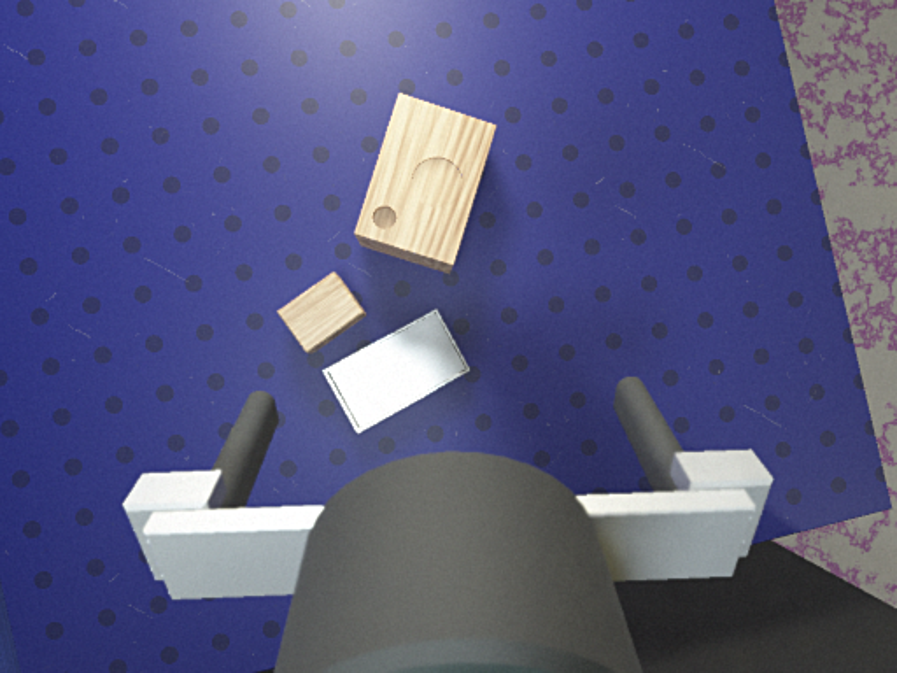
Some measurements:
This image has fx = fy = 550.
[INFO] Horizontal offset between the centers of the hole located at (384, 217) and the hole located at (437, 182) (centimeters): 5 cm
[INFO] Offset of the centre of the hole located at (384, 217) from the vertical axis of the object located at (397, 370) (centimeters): 13 cm
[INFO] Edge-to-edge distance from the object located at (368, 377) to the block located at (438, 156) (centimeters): 4 cm
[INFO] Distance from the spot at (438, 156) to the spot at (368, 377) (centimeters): 20 cm
